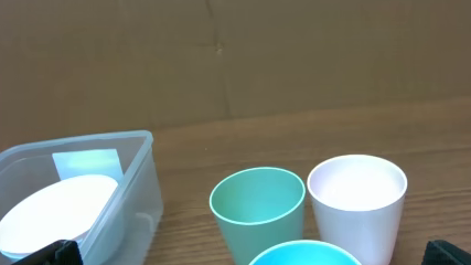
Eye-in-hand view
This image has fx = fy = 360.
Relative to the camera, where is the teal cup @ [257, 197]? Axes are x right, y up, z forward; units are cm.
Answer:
[1.1, -6.2, 33.1]
